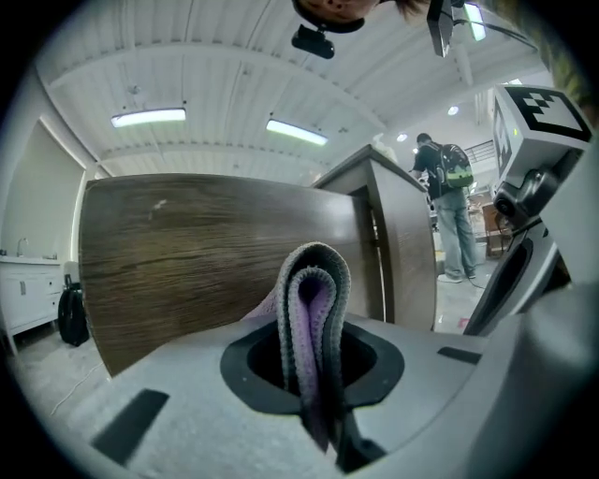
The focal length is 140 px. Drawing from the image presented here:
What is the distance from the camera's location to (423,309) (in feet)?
1.055

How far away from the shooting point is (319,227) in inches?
6.45

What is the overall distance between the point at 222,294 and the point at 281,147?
3.575m

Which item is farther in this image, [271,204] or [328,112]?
[328,112]

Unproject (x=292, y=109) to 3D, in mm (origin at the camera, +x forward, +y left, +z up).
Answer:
(1924, 238, 2204)

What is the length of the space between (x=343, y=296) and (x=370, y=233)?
18.8 centimetres

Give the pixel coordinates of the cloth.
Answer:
(314, 322)

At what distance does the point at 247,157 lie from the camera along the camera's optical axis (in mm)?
3018

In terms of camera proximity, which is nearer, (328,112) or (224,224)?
(224,224)

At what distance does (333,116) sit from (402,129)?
1420 mm

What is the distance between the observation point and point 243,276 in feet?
0.354

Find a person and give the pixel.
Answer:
[454, 216]

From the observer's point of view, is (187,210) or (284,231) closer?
(187,210)

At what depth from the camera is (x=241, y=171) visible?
138.82 inches

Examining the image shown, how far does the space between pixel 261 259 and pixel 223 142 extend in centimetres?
339.4

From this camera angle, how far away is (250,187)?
0.393 ft

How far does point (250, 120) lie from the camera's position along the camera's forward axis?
196.8 centimetres

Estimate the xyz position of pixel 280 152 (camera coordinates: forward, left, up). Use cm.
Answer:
(306.9, 62.6, 208.4)

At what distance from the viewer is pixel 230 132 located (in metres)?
2.126
